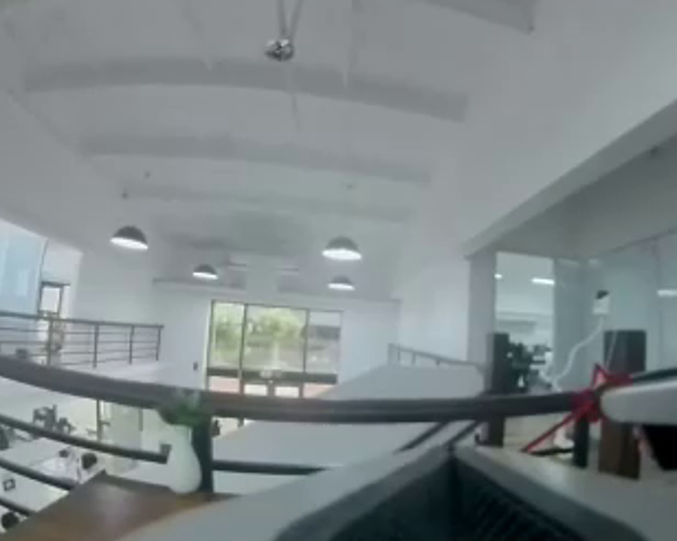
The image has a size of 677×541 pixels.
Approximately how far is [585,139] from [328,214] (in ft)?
16.680

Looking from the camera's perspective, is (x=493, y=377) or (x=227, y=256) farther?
(x=227, y=256)

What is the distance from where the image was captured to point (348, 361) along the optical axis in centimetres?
684.4

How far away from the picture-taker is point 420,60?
290.0 centimetres

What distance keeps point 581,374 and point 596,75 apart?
3.744 m

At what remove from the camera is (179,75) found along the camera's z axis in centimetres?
347.5

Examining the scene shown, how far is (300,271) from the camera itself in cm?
721.3

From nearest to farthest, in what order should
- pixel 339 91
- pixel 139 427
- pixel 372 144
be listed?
pixel 339 91 → pixel 372 144 → pixel 139 427

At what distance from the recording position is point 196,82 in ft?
11.412

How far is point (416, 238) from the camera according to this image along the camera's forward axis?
5531 mm

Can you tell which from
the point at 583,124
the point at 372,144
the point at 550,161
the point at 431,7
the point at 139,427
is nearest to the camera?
the point at 583,124

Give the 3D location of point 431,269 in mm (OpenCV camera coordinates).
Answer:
(1476, -25, 5145)

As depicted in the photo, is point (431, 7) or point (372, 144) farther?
point (372, 144)

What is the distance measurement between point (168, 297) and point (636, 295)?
8.166 metres

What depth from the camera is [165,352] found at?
6859mm

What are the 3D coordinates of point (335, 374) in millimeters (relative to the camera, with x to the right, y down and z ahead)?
(-126, 2267, 7141)

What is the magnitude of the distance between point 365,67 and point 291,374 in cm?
603.7

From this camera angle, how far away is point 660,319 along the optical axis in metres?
2.352

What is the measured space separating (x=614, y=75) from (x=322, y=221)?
594.7 cm

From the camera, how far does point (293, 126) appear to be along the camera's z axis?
4.284 meters

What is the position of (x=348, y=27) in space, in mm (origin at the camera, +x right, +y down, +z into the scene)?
(-22, -2115, 2596)

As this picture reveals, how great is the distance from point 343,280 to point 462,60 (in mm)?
4937

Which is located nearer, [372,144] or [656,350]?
[656,350]
